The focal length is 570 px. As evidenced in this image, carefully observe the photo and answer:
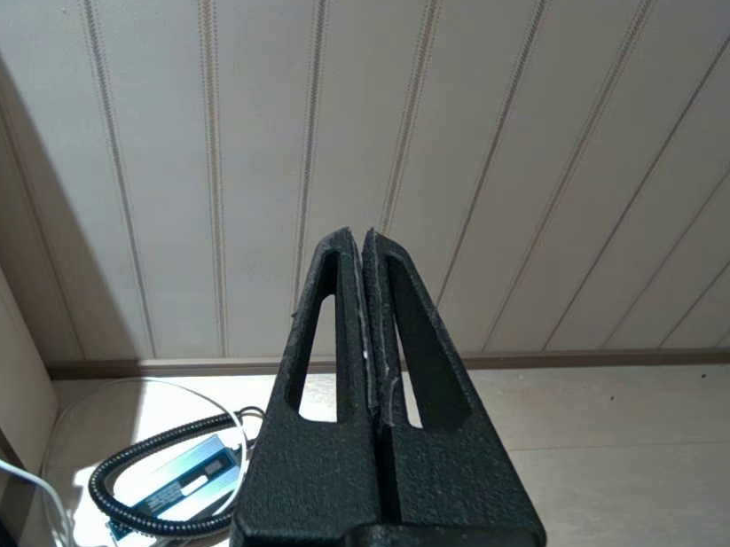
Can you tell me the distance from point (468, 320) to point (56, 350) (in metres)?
0.79

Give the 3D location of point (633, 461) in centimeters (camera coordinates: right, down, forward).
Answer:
(51.8, 36.7, 116.4)

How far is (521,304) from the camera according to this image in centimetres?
111.7

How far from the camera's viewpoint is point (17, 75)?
639 mm

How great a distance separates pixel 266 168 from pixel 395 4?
10.78 inches

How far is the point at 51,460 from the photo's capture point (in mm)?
937

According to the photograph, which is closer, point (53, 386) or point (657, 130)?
point (657, 130)

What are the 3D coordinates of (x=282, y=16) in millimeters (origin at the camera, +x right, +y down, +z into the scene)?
(-97, -297, 646)

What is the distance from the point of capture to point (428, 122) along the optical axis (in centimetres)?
78.4

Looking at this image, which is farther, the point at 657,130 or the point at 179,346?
the point at 179,346

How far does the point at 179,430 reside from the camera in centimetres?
99.8

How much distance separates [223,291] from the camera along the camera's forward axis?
3.176 ft

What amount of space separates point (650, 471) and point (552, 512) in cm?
24.5

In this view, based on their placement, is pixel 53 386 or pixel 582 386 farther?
pixel 582 386

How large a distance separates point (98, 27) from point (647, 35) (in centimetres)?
66.2

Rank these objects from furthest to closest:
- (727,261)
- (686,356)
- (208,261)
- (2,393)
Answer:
(686,356), (727,261), (208,261), (2,393)

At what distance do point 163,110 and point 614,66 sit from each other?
0.58 metres

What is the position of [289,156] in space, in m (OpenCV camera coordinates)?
(-0.108, -0.163, 0.789)

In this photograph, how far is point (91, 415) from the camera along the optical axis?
3.325 feet

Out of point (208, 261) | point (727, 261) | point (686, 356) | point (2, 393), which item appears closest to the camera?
point (2, 393)

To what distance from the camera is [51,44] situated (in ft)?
2.03

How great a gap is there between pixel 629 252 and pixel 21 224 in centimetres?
100.3

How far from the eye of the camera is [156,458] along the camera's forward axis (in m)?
0.95
